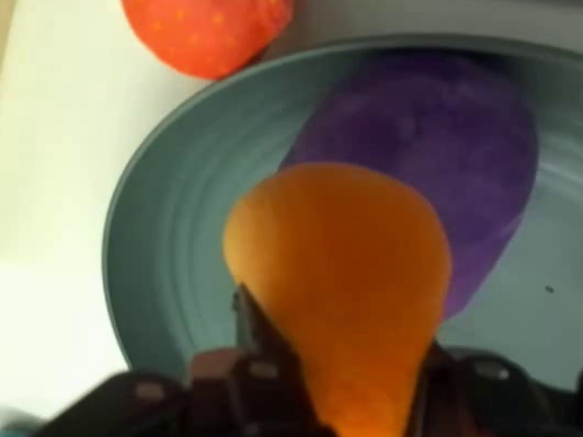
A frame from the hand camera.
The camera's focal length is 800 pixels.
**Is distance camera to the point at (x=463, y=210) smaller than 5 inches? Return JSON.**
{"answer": false}

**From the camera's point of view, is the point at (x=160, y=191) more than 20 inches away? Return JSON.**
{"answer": false}

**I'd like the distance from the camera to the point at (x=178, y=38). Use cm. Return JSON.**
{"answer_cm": 21.2}

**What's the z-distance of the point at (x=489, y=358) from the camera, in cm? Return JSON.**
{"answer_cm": 13.8}

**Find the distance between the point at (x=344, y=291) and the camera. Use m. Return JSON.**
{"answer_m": 0.143}

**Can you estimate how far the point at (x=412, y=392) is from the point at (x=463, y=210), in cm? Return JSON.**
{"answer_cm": 7.0}

